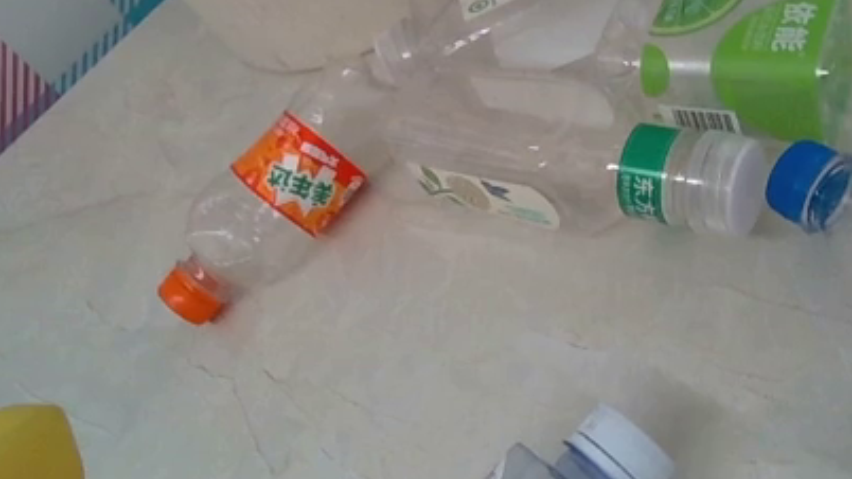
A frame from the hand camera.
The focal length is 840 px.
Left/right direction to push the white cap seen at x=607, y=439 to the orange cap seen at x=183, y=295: left.
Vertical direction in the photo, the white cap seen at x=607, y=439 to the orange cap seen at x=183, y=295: up.
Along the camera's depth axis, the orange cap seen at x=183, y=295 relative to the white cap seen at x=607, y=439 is farther.
